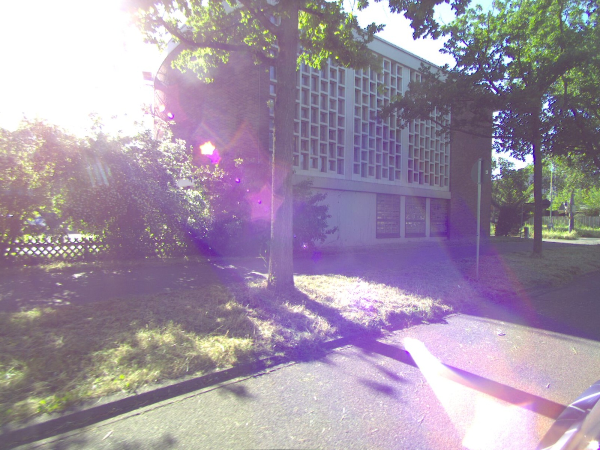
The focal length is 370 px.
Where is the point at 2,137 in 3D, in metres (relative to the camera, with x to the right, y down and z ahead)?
(-7.08, -2.01, 8.50)

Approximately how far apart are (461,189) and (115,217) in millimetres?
21432

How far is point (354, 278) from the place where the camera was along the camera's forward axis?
819 cm

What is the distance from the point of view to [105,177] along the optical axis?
981 cm

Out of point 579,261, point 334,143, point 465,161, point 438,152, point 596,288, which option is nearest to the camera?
point 596,288

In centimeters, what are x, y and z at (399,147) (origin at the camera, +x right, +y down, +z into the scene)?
(552, -418, 2105)

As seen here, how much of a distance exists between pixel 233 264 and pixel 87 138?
17.1 ft

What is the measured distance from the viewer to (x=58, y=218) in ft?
30.4

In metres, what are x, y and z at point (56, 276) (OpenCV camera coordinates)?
(-5.30, 1.08, 7.88)

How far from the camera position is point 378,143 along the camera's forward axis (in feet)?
65.4

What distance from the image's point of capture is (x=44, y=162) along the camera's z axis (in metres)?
9.37

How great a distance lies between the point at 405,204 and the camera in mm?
21280

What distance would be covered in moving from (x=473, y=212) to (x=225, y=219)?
1950 cm

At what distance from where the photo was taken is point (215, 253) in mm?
12965

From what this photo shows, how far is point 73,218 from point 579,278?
45.5ft

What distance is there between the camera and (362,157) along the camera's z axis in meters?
19.0

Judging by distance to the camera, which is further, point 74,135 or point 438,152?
point 438,152

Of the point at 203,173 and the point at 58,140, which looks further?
the point at 203,173

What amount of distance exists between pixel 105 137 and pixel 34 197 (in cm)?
254

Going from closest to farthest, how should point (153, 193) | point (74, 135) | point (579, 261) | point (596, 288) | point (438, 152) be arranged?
point (596, 288), point (74, 135), point (153, 193), point (579, 261), point (438, 152)

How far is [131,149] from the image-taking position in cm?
978

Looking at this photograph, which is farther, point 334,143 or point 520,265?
point 334,143

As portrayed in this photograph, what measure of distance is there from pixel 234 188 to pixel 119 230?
4436mm
